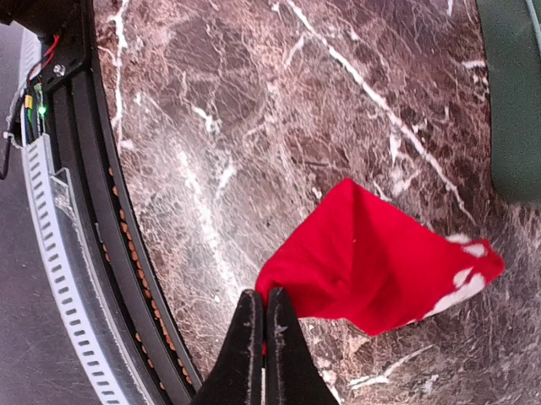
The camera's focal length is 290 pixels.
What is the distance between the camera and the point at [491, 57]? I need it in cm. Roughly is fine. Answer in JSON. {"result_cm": 17}
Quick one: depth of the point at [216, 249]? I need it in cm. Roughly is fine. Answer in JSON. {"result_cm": 21}
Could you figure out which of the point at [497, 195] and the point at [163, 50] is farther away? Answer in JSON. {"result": "point at [163, 50]"}
